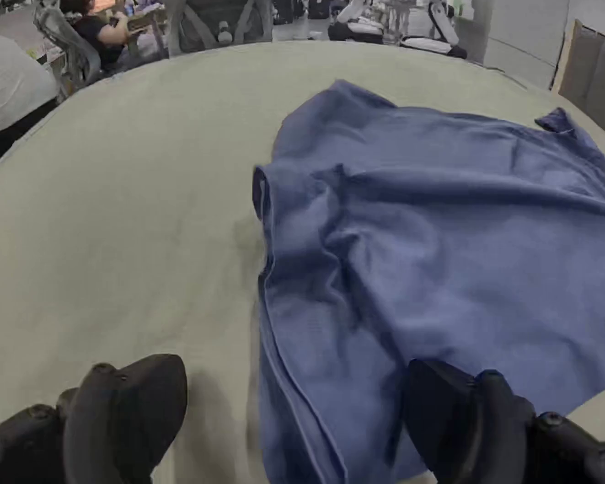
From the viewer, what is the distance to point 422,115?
231 millimetres

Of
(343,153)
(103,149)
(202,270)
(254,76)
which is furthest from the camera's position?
(254,76)

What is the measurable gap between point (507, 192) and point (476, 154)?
49mm

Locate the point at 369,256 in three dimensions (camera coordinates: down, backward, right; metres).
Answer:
(0.009, -0.158, 0.041)

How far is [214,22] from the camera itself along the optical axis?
2.402ft

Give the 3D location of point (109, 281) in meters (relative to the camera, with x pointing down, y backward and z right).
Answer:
(0.023, -0.125, -0.114)

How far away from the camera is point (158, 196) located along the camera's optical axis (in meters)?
0.172

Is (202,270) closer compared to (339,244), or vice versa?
(202,270)

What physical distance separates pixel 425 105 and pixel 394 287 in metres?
0.263

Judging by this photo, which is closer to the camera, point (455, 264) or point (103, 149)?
point (455, 264)

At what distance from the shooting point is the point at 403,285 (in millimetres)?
147

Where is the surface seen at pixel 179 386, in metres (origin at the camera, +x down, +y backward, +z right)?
(0.065, -0.097, -0.055)

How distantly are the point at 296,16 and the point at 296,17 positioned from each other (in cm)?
1.6

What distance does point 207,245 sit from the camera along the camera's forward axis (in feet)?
0.462

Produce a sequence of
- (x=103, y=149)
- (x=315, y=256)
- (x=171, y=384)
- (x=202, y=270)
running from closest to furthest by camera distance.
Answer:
(x=171, y=384) < (x=202, y=270) < (x=315, y=256) < (x=103, y=149)

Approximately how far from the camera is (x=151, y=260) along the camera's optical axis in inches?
5.30

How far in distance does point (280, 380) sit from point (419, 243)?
12.3cm

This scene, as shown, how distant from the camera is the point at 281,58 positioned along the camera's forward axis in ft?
1.522

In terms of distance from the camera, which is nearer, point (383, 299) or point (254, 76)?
point (383, 299)

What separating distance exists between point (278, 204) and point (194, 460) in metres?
0.144

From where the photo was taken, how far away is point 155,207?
0.538 ft

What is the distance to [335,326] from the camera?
0.453 ft

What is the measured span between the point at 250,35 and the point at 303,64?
70.9cm
